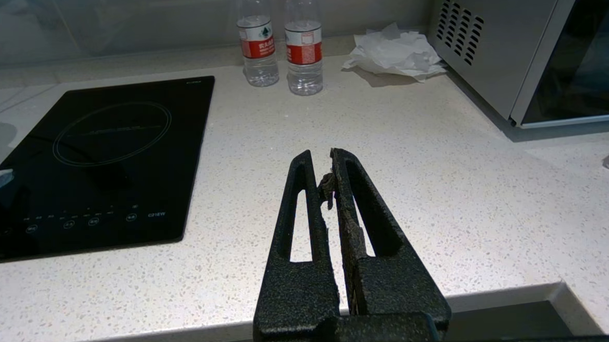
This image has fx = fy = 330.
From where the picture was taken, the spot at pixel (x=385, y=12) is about 71.8cm away.
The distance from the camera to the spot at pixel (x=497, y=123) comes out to 52.7cm.
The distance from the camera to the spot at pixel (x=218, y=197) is 43.4cm.
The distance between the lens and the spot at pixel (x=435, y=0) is 65.8cm.
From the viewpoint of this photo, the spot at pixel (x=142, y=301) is 33.2cm away.
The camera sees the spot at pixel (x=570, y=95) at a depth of 44.0cm.
